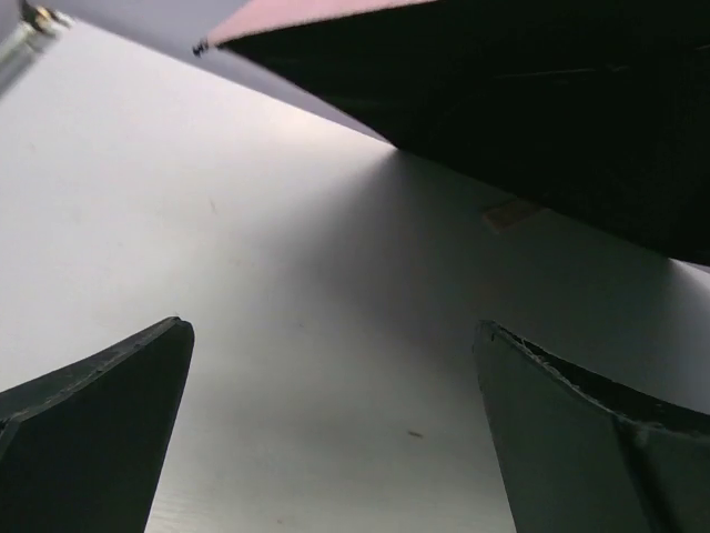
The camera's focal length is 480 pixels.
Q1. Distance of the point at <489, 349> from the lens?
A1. 5.2 inches.

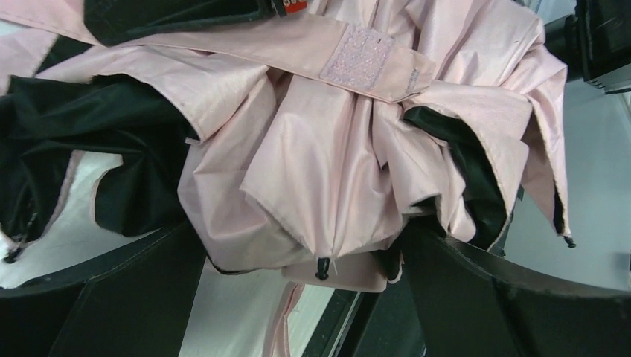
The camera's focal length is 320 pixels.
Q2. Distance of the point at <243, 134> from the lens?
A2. 4.2 inches.

